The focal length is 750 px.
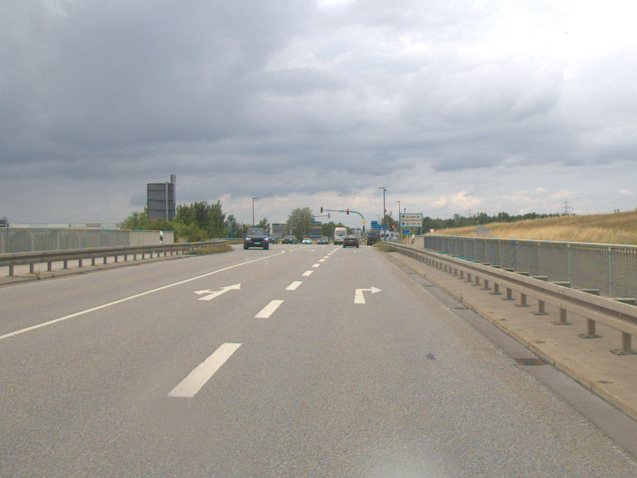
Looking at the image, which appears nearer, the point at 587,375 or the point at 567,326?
the point at 587,375

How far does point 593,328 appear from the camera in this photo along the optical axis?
9945mm

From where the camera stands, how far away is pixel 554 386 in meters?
7.46

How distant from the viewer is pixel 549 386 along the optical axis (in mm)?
7469

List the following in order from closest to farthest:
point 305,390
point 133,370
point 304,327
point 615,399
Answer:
point 615,399 < point 305,390 < point 133,370 < point 304,327

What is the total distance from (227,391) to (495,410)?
2.56m

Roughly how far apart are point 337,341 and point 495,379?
322 cm

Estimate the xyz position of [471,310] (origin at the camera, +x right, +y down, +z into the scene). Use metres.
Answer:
(2.96, 1.32, 14.43)

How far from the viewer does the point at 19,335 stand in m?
11.1

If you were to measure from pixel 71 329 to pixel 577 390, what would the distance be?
7778 mm

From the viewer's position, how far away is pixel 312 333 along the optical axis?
11.4 m

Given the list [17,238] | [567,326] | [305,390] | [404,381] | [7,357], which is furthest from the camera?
[17,238]

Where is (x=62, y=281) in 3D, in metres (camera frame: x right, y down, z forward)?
(-7.60, 1.20, 22.94)

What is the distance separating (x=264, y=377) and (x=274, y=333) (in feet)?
11.2

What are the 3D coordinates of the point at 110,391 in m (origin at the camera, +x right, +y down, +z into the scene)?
(-1.97, 1.38, 7.29)

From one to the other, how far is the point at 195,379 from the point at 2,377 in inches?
78.0

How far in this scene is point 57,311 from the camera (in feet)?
47.6

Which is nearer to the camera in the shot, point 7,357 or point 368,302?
point 7,357

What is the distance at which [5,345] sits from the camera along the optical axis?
1012cm

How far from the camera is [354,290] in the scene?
19.8 metres

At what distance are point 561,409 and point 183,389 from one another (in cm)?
351

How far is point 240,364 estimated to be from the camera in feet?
28.5
